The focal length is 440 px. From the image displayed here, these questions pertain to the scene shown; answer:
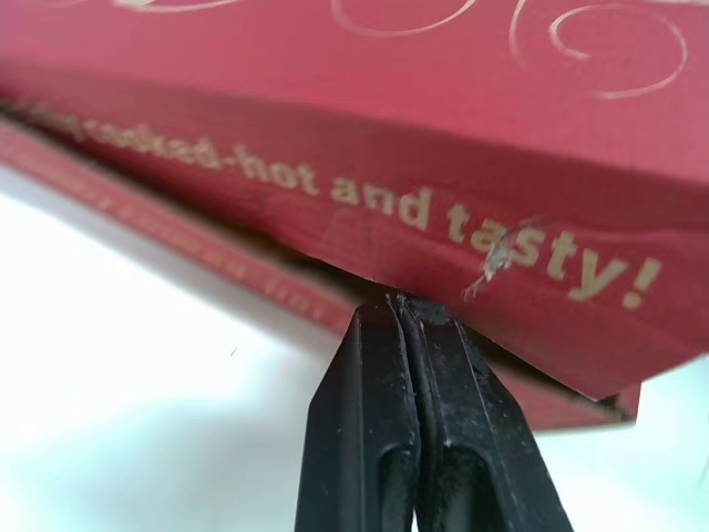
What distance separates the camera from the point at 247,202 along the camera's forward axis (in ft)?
0.315

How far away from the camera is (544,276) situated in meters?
0.069

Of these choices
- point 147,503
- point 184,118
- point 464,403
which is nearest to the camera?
point 464,403

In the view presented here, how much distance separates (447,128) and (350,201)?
0.023m

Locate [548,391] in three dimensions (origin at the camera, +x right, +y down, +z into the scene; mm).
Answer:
(44, 28, 99)

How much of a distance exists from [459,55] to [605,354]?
5.7 cm

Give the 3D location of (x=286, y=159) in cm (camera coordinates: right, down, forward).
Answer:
(-1.2, -1.9, 7.7)

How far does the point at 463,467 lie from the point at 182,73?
0.261 feet

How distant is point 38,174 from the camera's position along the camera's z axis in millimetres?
138

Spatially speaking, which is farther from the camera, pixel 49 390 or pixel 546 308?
pixel 49 390

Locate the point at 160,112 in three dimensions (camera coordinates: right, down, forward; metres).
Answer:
(-0.039, -0.031, 0.085)

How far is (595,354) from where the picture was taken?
7.8cm

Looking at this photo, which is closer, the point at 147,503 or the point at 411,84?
the point at 411,84

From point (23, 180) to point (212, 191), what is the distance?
0.103m

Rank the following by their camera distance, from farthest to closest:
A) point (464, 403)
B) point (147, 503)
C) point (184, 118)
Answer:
1. point (147, 503)
2. point (184, 118)
3. point (464, 403)

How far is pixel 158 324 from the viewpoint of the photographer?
146 mm

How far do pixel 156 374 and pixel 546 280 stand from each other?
0.121m

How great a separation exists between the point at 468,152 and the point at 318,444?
46 millimetres

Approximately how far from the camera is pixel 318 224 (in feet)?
0.289

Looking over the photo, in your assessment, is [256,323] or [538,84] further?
[256,323]

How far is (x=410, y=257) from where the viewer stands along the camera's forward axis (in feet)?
0.265

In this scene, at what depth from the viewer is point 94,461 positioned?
0.124 meters

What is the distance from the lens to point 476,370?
0.067 meters
